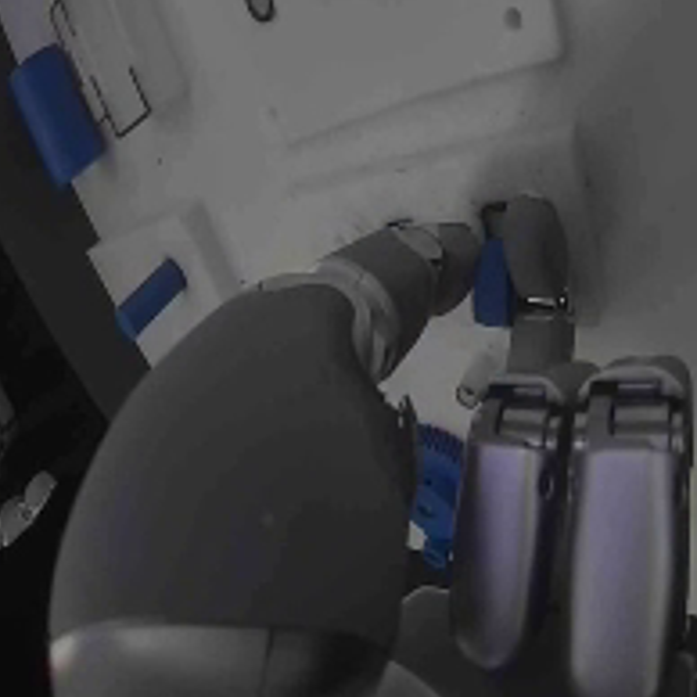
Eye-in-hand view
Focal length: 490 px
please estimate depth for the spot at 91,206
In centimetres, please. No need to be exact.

31 centimetres

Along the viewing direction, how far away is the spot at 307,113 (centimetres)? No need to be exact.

15 centimetres

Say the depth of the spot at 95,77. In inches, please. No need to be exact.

8 inches

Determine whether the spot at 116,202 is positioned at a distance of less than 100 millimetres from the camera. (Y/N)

N

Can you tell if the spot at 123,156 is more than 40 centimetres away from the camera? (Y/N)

N

